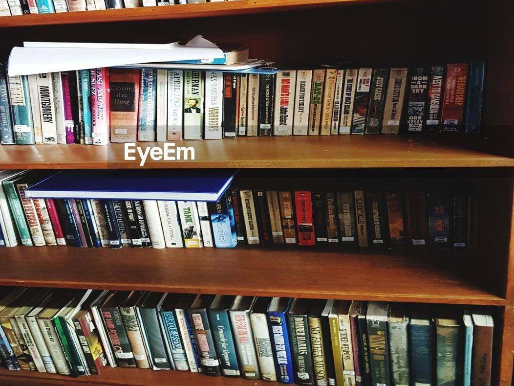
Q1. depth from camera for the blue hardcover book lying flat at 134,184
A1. 4.8 ft

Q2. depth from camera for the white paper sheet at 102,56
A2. 4.6 ft

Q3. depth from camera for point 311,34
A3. 5.1 ft

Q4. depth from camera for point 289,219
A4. 5.0 ft

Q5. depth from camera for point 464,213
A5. 4.7 ft

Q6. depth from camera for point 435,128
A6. 4.5 ft

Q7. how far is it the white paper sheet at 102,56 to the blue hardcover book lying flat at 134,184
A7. 1.1 ft

